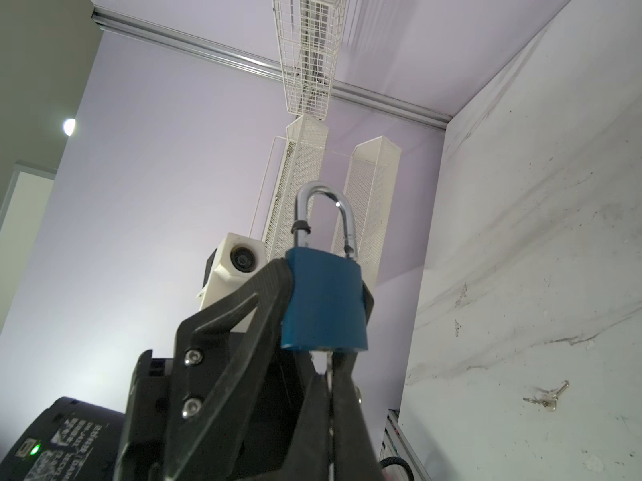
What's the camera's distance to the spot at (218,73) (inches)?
28.1
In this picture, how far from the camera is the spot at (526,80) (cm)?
42.4
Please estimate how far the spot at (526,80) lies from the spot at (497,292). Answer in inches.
12.9
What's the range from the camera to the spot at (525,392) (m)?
0.316
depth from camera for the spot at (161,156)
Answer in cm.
68.8
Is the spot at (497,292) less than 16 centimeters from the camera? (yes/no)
no
